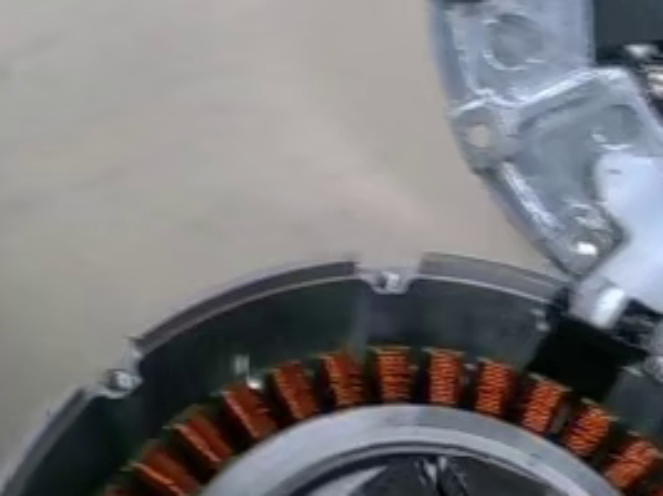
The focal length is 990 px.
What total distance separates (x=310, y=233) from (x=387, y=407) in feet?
0.164

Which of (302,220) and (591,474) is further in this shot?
(302,220)

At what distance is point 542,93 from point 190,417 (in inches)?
2.11

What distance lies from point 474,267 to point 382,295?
12mm

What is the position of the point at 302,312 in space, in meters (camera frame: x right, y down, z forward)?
(-0.003, 0.008, 0.118)

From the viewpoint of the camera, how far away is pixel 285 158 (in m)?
0.167

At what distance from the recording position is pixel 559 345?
0.122 metres

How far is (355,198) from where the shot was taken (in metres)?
0.163

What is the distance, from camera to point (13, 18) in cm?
18.1

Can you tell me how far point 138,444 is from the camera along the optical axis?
109 millimetres

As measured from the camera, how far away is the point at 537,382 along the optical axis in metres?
0.120

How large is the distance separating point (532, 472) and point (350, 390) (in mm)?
23

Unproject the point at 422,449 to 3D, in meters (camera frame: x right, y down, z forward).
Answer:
(0.010, 0.023, 0.110)

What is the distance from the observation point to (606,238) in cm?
11.5

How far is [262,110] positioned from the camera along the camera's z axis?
0.174 m

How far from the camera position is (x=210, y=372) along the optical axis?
0.114 m

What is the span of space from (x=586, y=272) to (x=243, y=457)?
0.149ft

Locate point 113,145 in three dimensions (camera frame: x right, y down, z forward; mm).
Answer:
(-36, -16, 165)
